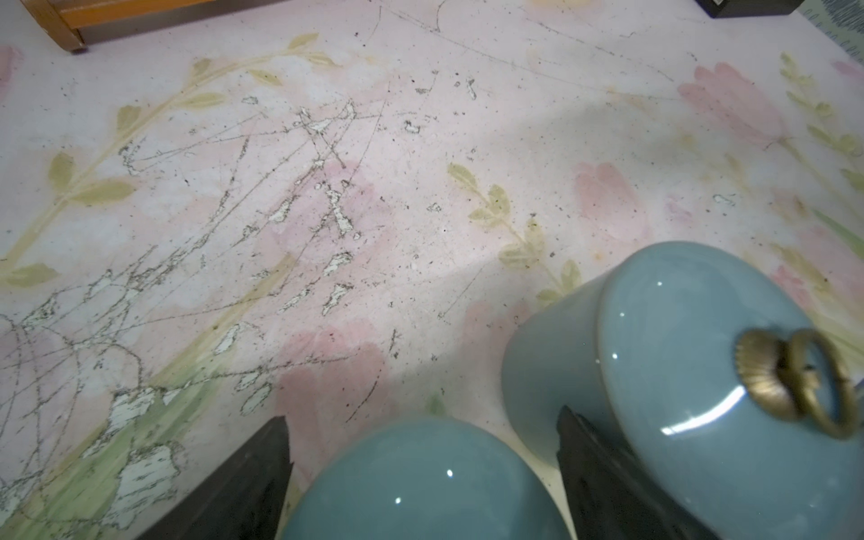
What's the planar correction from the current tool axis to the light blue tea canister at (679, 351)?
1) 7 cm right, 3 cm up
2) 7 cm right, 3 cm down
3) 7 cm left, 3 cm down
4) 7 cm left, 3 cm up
1
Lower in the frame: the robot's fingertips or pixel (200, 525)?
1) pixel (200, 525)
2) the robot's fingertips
1
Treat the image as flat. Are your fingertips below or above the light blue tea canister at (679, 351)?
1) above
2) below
2
